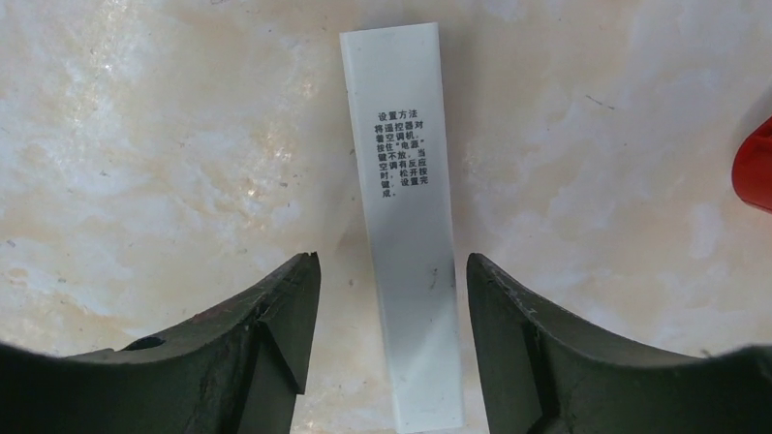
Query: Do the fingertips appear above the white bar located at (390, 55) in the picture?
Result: no
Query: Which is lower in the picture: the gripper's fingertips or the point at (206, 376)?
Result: the point at (206, 376)
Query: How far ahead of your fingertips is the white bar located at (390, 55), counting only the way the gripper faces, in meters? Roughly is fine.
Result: 0.03
